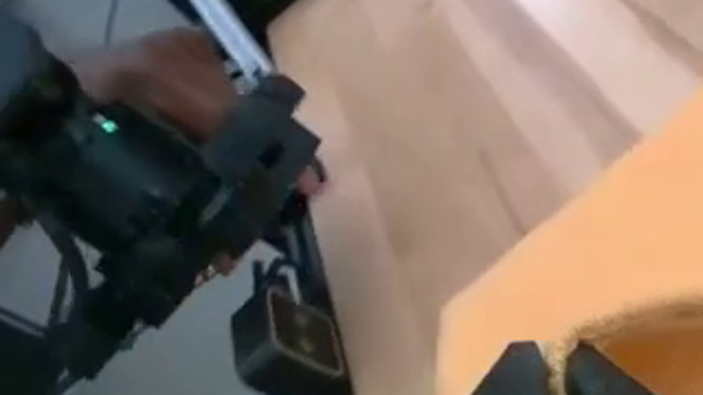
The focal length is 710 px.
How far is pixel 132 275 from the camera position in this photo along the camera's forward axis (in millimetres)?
324

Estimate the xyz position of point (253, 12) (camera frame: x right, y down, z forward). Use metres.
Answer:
(-0.084, -0.166, 0.685)

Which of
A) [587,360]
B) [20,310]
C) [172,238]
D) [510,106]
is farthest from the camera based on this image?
[20,310]

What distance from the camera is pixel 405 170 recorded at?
429mm

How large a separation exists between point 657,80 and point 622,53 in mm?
34

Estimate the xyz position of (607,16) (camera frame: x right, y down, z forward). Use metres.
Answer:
(0.143, -0.102, 0.387)

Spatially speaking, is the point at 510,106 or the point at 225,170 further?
the point at 510,106

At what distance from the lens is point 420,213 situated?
39.5 centimetres

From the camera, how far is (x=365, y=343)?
36.5 cm

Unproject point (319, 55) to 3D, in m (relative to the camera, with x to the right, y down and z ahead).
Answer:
(-0.022, -0.112, 0.595)

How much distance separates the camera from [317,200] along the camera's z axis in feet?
1.548

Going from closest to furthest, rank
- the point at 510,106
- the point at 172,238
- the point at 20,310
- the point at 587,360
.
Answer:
the point at 587,360 < the point at 172,238 < the point at 510,106 < the point at 20,310

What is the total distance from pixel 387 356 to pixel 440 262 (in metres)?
0.055

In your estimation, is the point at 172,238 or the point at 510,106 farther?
the point at 510,106

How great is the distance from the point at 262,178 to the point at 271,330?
0.069 meters

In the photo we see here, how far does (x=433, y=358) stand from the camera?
1.074ft

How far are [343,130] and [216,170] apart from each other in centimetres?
18.0

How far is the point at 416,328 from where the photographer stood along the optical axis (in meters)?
0.347

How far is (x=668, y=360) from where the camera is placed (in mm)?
243

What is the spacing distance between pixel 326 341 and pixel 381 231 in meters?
0.079

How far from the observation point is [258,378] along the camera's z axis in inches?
13.05

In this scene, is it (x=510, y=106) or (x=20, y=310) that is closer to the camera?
(x=510, y=106)

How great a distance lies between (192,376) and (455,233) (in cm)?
170.8
